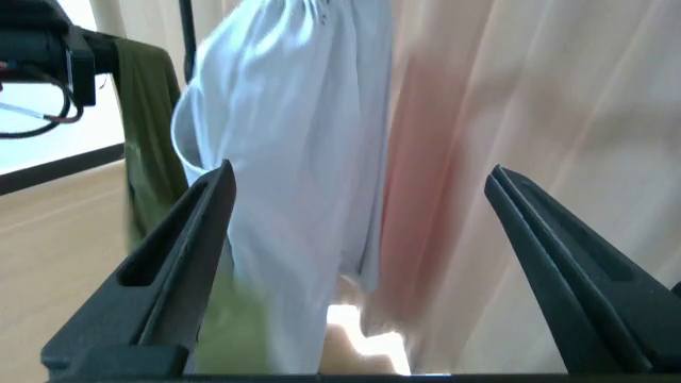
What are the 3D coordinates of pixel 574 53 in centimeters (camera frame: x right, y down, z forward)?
(29.7, -17.6, 43.0)

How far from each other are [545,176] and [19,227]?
166.6 centimetres

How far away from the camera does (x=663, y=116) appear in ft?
1.34

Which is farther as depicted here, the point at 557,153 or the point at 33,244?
the point at 33,244

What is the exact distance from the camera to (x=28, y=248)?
117.9 centimetres

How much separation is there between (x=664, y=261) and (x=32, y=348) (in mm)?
1388

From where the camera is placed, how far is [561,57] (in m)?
0.44

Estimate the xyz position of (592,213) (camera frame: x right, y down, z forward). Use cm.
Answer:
(37.3, 3.0, 50.2)

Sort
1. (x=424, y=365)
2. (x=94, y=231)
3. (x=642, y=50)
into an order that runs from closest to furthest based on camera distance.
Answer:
(x=642, y=50) < (x=424, y=365) < (x=94, y=231)

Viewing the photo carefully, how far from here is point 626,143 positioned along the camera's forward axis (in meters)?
0.44

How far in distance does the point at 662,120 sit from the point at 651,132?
0.02m

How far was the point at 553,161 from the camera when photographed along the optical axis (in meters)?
0.50

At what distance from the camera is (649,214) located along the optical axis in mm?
456

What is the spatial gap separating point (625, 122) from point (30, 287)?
4.955ft

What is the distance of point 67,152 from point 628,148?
1978 mm

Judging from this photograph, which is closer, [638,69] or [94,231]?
[638,69]

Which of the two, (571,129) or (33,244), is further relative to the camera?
(33,244)

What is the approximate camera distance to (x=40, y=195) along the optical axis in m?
1.40

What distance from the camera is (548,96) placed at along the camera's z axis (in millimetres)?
468

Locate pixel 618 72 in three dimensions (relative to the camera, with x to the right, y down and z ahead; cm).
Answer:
(34.1, -14.6, 41.5)

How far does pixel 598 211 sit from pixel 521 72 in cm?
23.0

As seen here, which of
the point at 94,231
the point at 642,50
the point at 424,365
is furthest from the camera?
the point at 94,231

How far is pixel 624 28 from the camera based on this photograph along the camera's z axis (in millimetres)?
393
